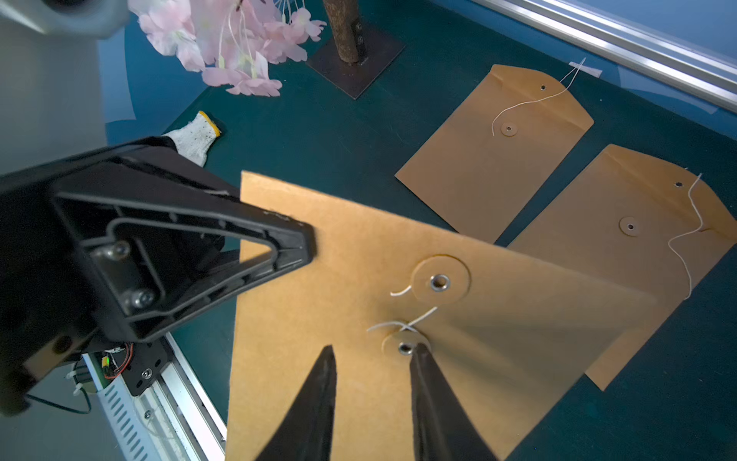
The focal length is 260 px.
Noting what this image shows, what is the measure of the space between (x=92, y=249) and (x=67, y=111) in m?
0.04

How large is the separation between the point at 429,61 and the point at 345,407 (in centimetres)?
51.4

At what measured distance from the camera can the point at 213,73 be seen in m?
0.19

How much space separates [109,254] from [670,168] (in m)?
0.55

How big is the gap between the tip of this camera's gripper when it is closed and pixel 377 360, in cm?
3.9

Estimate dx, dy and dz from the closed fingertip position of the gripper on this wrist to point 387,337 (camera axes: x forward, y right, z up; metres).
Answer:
(0.028, 0.008, -0.004)

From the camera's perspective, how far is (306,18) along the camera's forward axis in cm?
28.5

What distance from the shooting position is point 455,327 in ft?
0.39

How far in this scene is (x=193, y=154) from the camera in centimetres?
50.0

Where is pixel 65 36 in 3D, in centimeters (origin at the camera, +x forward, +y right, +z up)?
(8.0, -9.5, 5.2)

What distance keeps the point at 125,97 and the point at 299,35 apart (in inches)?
18.49

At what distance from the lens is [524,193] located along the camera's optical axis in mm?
379

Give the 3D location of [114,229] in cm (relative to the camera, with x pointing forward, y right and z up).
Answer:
(9.0, -8.9, -0.5)

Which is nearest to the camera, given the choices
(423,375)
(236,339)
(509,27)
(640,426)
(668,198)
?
(423,375)

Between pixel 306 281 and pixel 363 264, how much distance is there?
28mm

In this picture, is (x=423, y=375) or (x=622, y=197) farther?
(x=622, y=197)

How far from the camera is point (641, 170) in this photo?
1.162 feet

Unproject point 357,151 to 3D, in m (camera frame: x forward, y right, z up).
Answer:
(0.450, -0.020, 0.103)

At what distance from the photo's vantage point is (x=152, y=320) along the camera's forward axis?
10.6 cm

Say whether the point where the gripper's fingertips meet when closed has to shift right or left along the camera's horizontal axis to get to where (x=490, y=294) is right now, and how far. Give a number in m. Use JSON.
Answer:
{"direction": "right", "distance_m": 0.050}

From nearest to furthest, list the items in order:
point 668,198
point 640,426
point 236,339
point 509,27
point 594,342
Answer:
1. point 594,342
2. point 236,339
3. point 640,426
4. point 668,198
5. point 509,27

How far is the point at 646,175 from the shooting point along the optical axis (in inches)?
13.84

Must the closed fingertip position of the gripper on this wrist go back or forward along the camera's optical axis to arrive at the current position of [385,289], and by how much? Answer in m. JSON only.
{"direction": "forward", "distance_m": 0.019}

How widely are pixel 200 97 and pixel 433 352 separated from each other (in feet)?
2.16

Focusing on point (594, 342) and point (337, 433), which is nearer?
point (594, 342)

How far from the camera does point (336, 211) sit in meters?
0.10

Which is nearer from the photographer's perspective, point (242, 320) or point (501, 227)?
point (242, 320)
